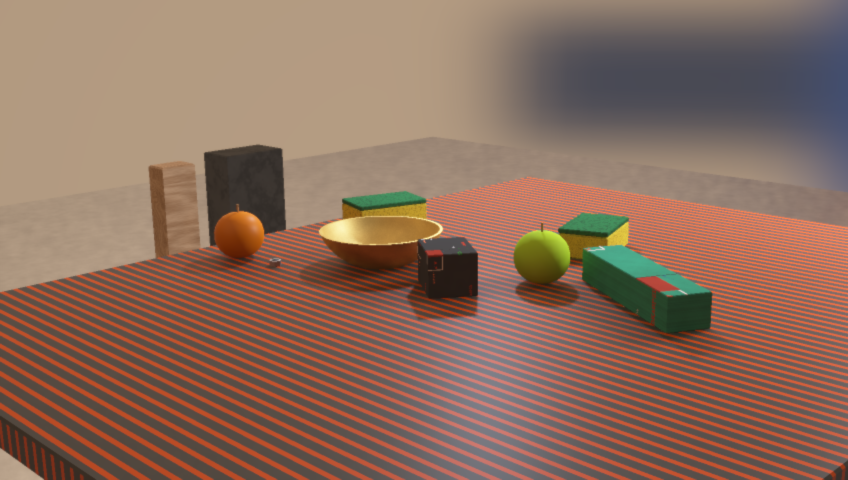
Input: For this photo, is the bowl near column 378, row 235 or the box near column 647, row 289 closer to the camera?
Output: The box
Input: Range to the sponge near column 594, row 232? Don't use digits.
Output: One hundred twenty-two centimetres
Input: What depth would a depth sensor at the camera report for the point at column 548, row 273? Don't use digits.
Output: One hundred eleven centimetres
